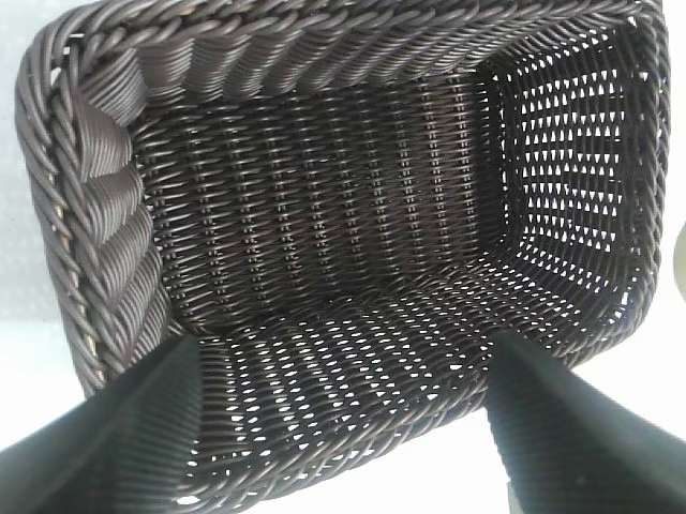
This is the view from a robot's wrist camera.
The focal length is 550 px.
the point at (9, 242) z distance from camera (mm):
252
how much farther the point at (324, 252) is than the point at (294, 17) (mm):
128
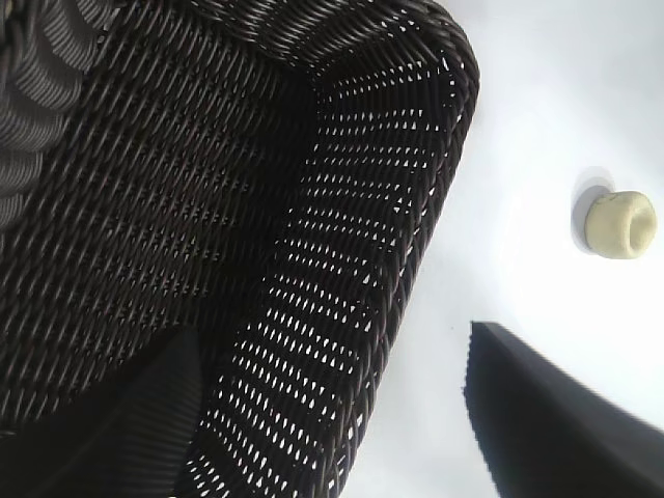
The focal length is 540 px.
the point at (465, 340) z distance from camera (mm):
411
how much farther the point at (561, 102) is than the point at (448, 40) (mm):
193
